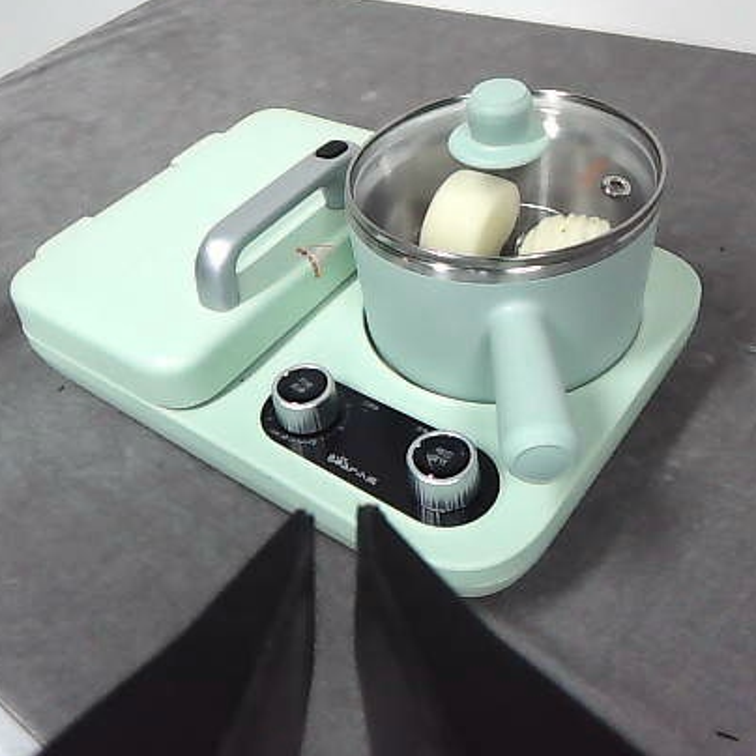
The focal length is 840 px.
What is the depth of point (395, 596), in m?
0.093
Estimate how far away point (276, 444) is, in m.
0.430
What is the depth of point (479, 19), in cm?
91.1
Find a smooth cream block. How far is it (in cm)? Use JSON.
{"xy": [472, 214], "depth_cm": 44.1}
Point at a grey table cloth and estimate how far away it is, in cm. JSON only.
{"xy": [721, 599], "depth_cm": 39.3}
